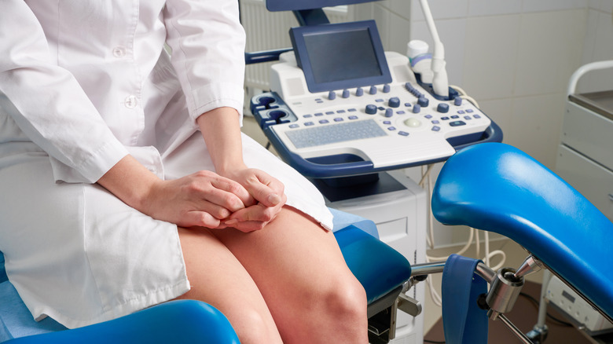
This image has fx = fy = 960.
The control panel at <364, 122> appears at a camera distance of 227 centimetres.
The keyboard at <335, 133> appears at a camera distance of 222 centimetres.
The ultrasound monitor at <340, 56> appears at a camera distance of 245 centimetres.
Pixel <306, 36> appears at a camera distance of 243 centimetres.
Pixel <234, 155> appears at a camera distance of 176 centimetres.
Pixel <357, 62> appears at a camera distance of 246 centimetres.
